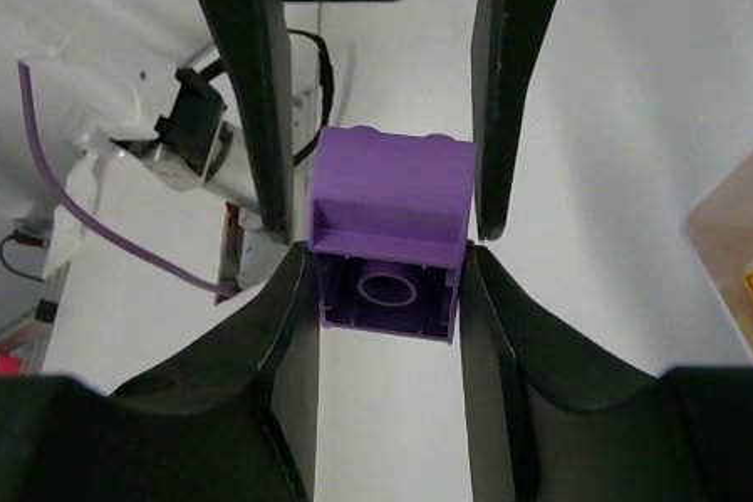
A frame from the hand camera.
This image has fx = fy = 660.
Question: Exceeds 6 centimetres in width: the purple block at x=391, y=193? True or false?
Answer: false

